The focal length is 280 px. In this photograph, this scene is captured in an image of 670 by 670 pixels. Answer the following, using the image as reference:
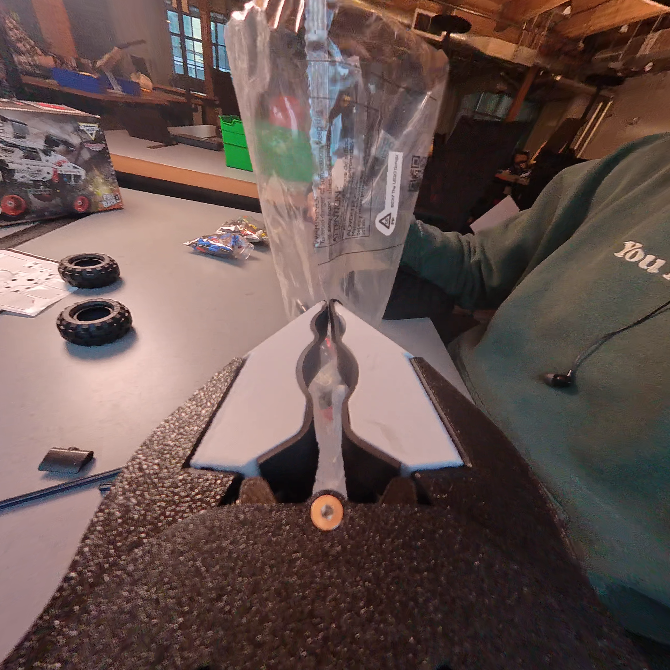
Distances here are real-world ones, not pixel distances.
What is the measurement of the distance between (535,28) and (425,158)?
7807mm

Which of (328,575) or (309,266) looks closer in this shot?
(328,575)

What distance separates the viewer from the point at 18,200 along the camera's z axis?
406 millimetres

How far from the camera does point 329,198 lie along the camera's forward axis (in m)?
0.12

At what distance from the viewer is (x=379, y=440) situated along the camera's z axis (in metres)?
0.07

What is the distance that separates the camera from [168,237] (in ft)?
1.58

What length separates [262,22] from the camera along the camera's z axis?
10.2 centimetres

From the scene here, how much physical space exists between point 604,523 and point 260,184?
12.33 inches

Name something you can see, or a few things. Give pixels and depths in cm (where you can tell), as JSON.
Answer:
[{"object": "toy truck box", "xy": [50, 163], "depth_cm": 42.2}, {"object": "green bin", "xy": [235, 145], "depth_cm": 68.7}, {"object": "clear plastic bag", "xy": [341, 174]}]

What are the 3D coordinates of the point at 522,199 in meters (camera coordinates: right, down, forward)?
(1.905, -1.377, 2.855)

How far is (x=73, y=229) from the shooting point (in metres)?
0.44

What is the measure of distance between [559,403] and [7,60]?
3.387 feet

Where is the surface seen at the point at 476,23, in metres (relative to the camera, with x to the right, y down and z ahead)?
(2.468, -5.446, 4.915)

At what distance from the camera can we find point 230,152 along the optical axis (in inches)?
27.46

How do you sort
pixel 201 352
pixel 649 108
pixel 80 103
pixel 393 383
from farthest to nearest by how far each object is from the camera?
pixel 649 108
pixel 80 103
pixel 201 352
pixel 393 383

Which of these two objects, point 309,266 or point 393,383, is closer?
point 393,383

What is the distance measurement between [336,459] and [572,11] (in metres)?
7.81

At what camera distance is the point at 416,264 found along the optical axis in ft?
1.45
